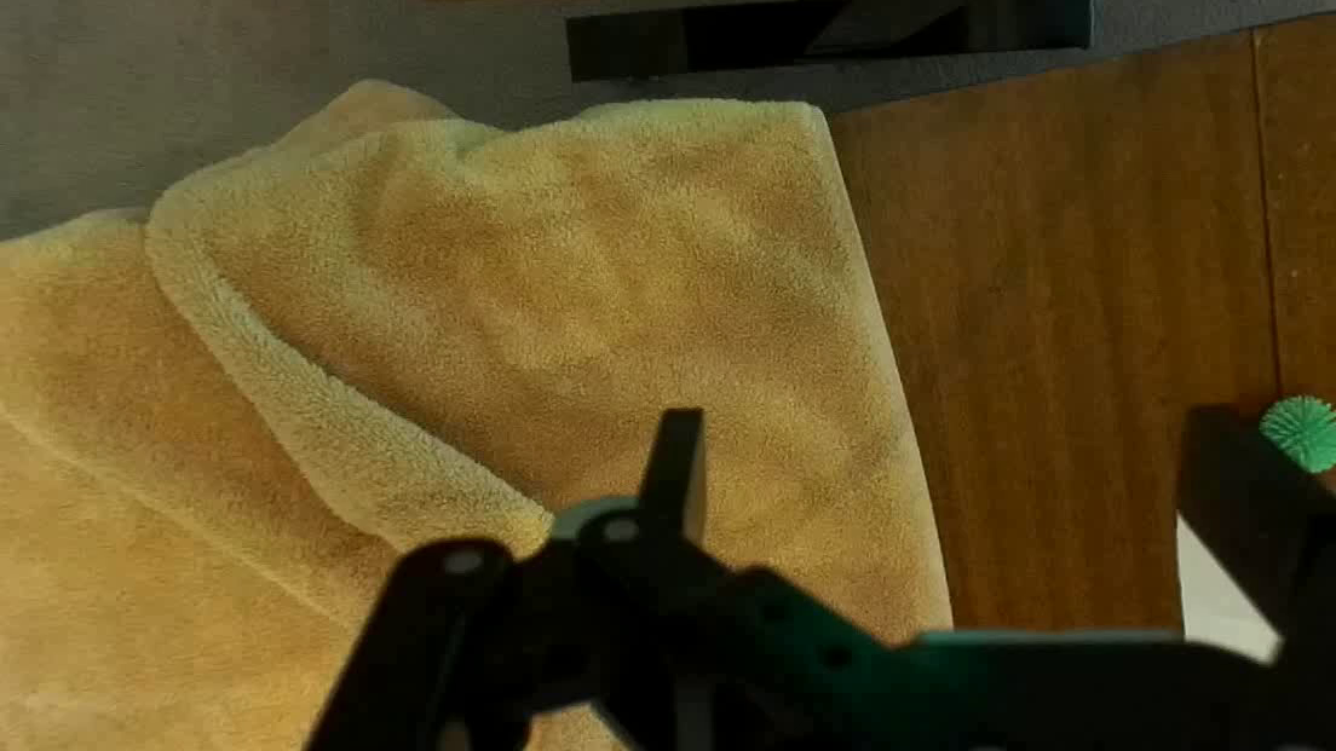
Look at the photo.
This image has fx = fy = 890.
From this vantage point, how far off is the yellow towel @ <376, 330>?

400 mm

